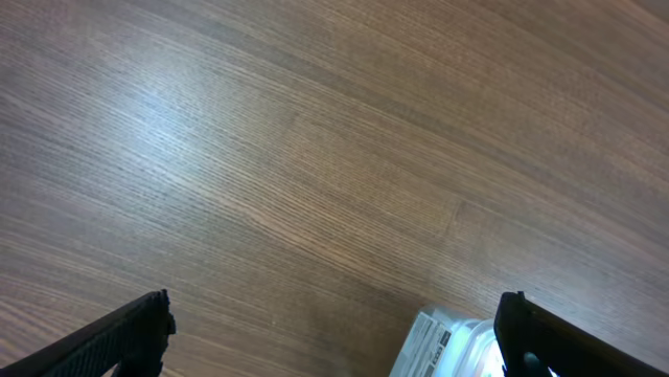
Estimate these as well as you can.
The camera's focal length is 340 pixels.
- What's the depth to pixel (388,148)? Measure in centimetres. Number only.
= 30.2
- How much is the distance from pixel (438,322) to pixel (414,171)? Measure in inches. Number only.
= 5.0
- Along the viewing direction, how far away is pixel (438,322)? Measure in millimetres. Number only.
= 247
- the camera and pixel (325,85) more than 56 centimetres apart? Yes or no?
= No
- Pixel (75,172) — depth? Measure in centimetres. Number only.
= 25.5
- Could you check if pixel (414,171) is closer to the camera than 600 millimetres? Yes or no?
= Yes
